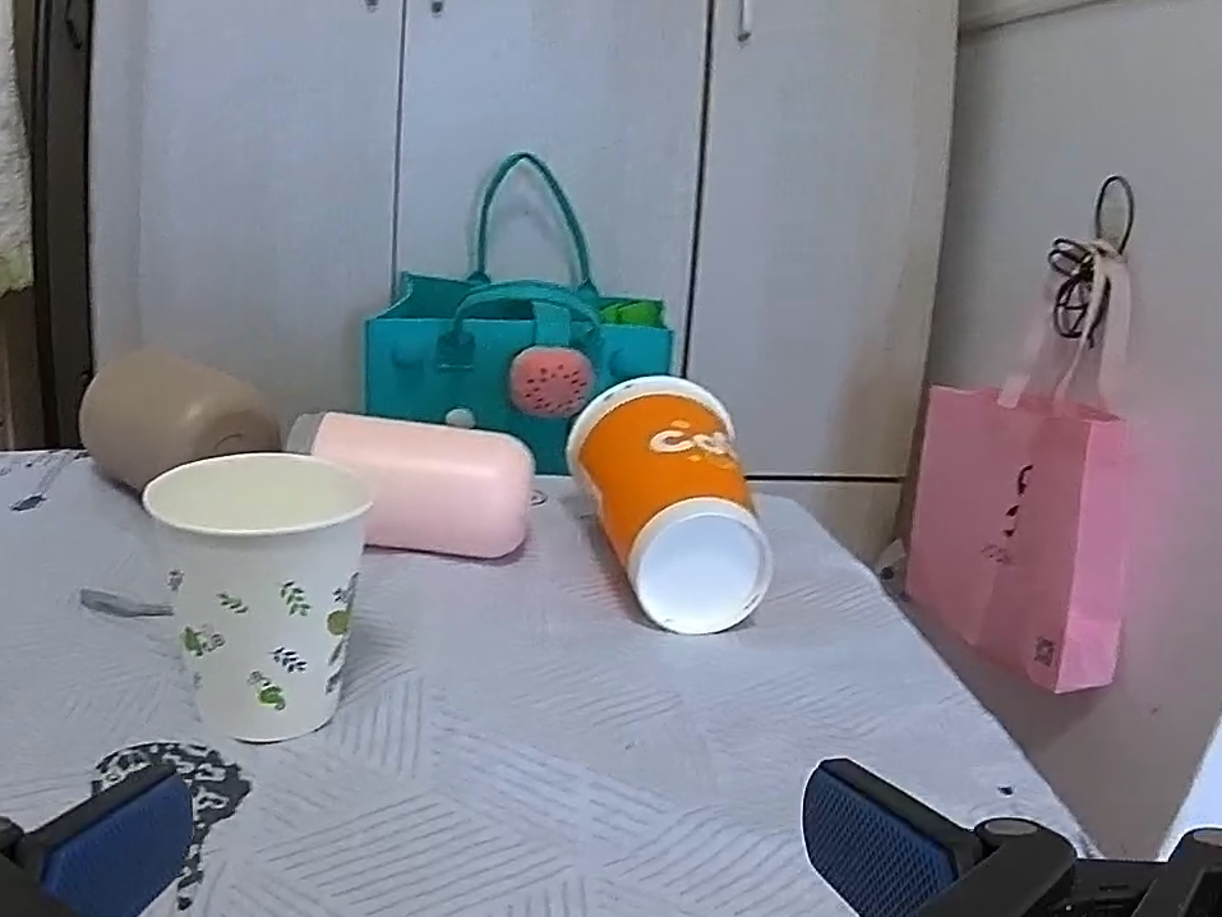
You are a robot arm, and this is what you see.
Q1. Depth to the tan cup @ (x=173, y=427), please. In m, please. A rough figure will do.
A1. I'd say 0.44 meters.

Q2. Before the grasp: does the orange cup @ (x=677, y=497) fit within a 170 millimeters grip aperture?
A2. Yes.

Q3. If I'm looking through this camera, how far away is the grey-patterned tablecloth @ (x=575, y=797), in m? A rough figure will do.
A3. It's roughly 0.29 meters from the lens.

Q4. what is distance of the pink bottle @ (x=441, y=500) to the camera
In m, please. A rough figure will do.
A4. It's 0.43 meters away.

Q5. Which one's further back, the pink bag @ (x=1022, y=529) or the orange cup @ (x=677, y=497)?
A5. That's the pink bag.

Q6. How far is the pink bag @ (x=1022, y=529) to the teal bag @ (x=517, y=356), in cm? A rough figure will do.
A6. I'd say 53 centimeters.

